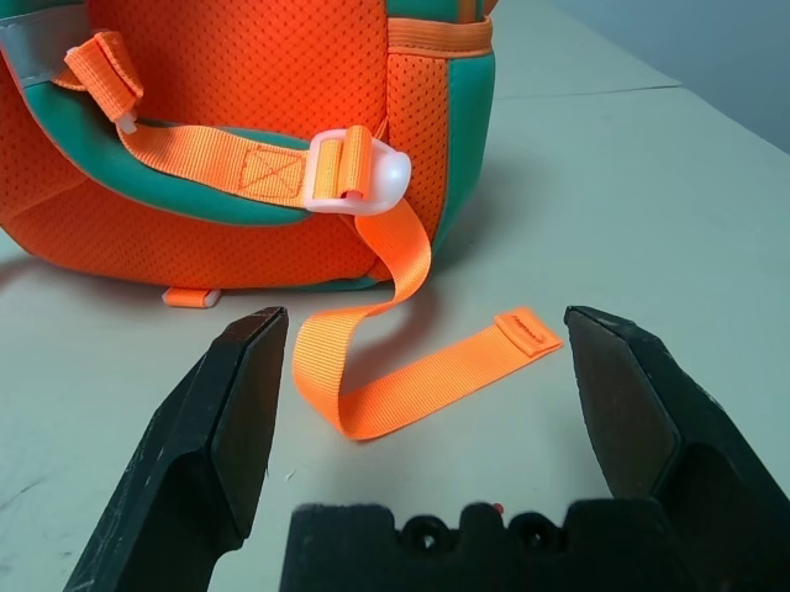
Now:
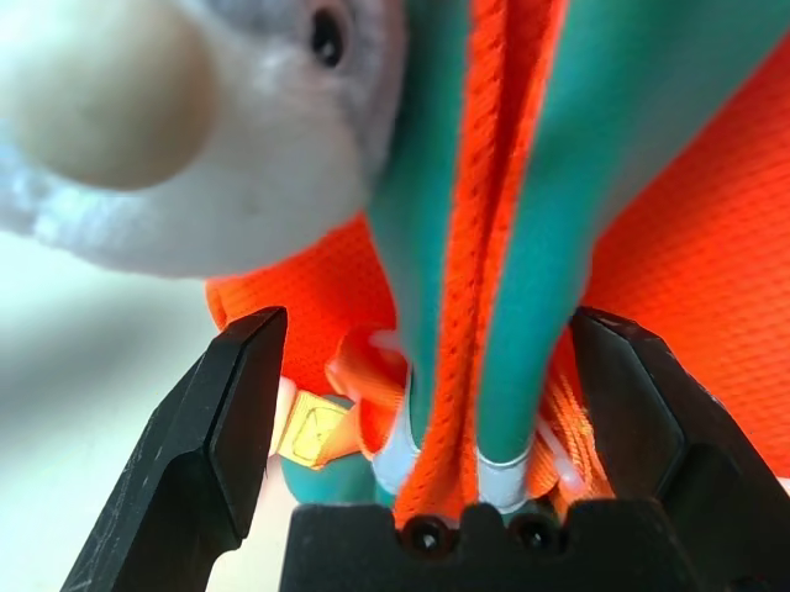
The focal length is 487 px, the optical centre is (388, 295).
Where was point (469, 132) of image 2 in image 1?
out of view
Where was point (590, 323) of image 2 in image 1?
on the gripper
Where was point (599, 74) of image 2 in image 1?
out of view
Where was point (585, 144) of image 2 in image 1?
out of view
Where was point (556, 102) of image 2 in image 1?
out of view
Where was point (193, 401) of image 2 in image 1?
on the gripper
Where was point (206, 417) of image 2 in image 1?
on the gripper
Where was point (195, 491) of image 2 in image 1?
on the gripper
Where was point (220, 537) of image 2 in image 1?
on the gripper
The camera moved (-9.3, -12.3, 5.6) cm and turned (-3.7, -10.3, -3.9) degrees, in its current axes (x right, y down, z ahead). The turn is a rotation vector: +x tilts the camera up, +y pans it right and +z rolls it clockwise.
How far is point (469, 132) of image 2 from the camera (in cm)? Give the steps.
Match in image 1: out of view, so can't triangulate
Depth by eye ≈ 7.4 cm
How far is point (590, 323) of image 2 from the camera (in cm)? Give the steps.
Match in image 1: it moves with the camera, so can't triangulate
Depth by eye ≈ 10.6 cm
